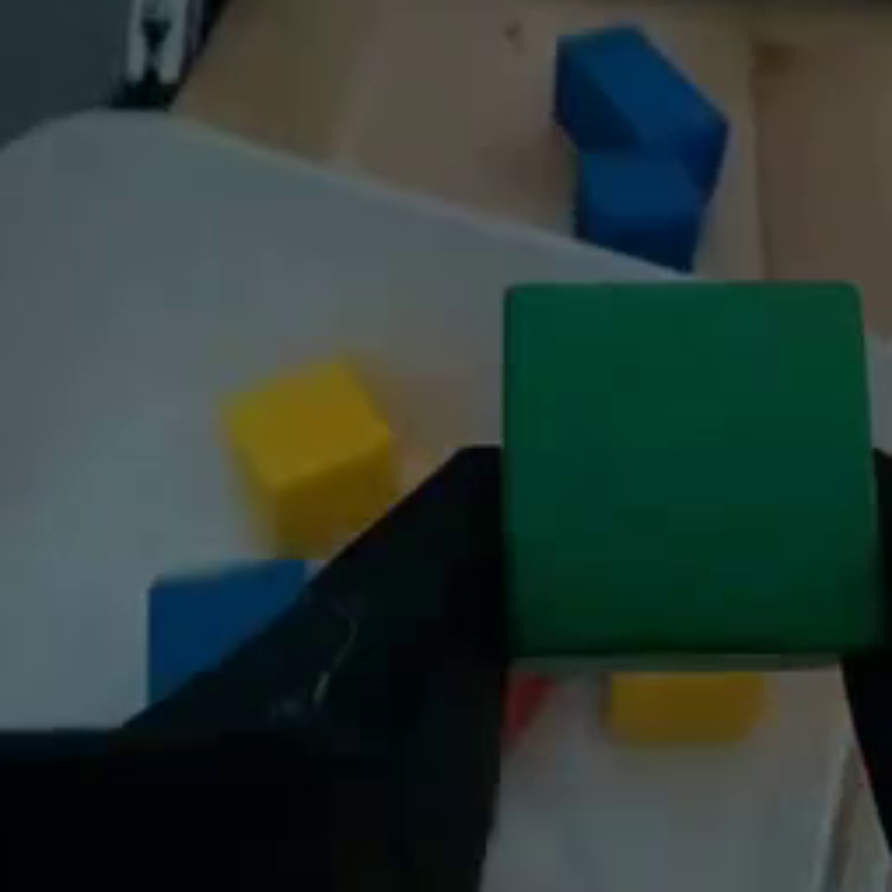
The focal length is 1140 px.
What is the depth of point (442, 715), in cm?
7.2
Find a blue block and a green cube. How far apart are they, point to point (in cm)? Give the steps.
Blue block: at (631, 103), depth ≈ 35.2 cm
Green cube: at (683, 386), depth ≈ 8.5 cm
Gap in the image plane ≈ 6.8 cm
Depth gap = 35.2 − 8.5 = 26.7 cm
Straight-line distance = √(gap in the image plane² + depth gap²) = √(6.8² + 26.7²) = 27.6 cm
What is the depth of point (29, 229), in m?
0.242
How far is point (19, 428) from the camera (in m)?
0.248
